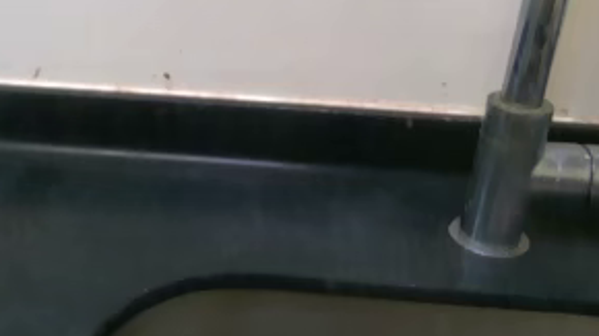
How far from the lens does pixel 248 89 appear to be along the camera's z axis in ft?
1.709

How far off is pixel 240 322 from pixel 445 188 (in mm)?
195

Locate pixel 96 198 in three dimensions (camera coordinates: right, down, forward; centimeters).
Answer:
(-13.8, 2.1, 44.9)

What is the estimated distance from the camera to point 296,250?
0.412 metres

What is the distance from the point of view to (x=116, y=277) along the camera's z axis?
374mm

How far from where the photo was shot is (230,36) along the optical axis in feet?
1.651

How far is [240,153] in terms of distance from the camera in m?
0.517

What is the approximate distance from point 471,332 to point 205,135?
0.242 m

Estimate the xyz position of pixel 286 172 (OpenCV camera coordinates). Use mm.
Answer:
(-11, 3, 505)

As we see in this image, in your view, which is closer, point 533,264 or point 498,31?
point 533,264

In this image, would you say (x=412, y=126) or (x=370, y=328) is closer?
(x=370, y=328)

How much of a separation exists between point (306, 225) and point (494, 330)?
0.128 m

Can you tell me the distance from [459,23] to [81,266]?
31.1cm

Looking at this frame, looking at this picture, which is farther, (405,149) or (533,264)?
(405,149)

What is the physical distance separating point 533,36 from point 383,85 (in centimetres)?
15.5

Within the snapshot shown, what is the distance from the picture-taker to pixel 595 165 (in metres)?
0.414

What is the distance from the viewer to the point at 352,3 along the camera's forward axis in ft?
1.611

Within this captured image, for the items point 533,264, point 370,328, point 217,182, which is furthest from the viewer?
point 217,182

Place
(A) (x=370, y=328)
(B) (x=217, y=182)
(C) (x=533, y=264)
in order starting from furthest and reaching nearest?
(B) (x=217, y=182) → (C) (x=533, y=264) → (A) (x=370, y=328)

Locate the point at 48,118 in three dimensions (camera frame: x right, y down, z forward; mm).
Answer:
(-195, -39, 511)

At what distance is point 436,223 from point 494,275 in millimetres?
59

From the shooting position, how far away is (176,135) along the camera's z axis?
1.687 ft

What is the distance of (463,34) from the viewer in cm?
49.8
